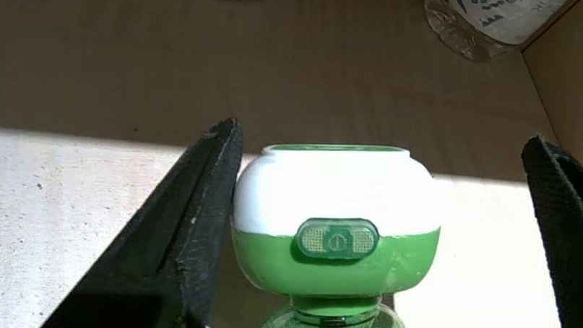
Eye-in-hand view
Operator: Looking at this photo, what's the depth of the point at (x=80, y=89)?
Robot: 181 millimeters.
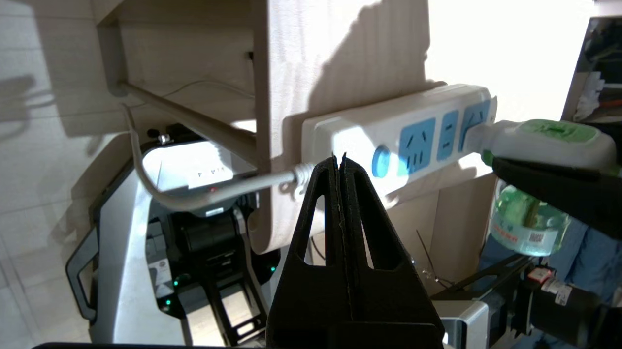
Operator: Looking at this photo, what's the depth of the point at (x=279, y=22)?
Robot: 169 millimeters.
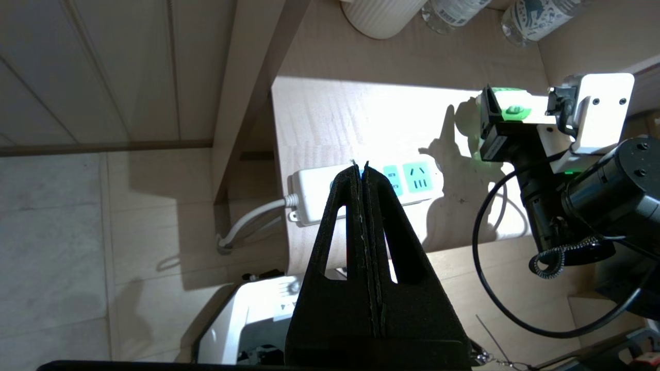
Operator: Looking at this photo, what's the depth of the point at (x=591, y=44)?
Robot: 498 millimeters.
